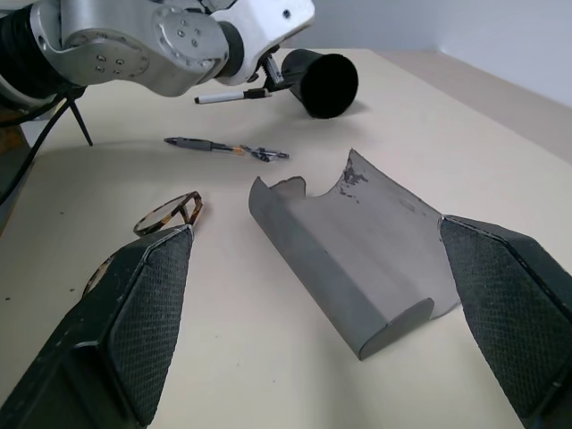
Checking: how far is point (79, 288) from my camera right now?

Approximately 22.9 centimeters.

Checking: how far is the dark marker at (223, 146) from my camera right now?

Approximately 37.9 centimeters.

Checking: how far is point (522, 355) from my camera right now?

Approximately 6.8 centimeters.

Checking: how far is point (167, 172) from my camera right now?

Approximately 34.2 centimeters.

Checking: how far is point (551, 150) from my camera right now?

Approximately 44.0 centimeters.

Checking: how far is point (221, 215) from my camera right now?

Approximately 29.6 centimeters.

